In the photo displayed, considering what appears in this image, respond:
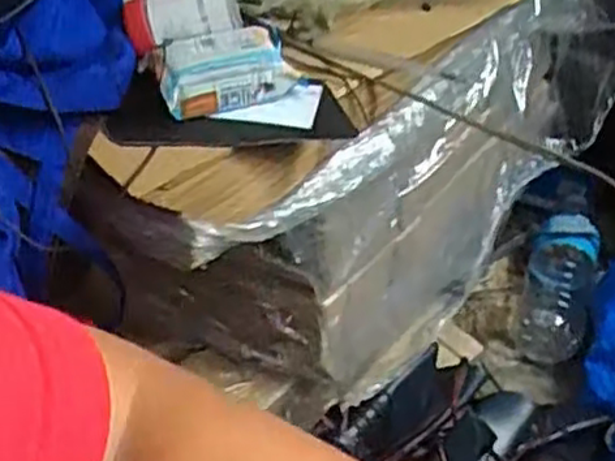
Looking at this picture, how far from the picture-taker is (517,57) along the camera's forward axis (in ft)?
2.208

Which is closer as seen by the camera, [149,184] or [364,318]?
[149,184]

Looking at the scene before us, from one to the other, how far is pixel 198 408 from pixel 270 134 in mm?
303

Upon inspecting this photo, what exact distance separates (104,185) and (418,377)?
43.5 cm

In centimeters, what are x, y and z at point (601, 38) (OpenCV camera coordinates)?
(27.0, -17.6, 77.8)

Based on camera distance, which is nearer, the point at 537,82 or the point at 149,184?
the point at 149,184

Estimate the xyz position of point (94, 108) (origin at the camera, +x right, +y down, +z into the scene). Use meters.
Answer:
(-0.130, -0.074, 0.513)

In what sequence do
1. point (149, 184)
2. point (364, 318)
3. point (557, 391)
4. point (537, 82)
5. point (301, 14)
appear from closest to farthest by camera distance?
point (149, 184), point (301, 14), point (364, 318), point (537, 82), point (557, 391)

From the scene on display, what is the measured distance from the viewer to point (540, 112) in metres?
0.816

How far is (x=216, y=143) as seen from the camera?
50.7 centimetres

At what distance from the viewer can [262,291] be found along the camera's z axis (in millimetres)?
639

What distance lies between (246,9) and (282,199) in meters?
0.142

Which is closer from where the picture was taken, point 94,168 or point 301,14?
point 94,168

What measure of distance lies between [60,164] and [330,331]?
0.245m

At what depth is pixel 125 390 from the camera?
234mm

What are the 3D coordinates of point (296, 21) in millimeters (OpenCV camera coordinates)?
(-8, -144, 579)

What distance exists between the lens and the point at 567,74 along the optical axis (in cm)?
78.8

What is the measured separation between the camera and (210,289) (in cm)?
65.1

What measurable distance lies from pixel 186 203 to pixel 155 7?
13.3 centimetres

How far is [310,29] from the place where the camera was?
57.8 cm

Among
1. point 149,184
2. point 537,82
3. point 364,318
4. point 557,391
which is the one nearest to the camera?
point 149,184

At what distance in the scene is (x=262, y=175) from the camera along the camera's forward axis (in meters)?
0.519

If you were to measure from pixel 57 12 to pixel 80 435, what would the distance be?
0.372 meters
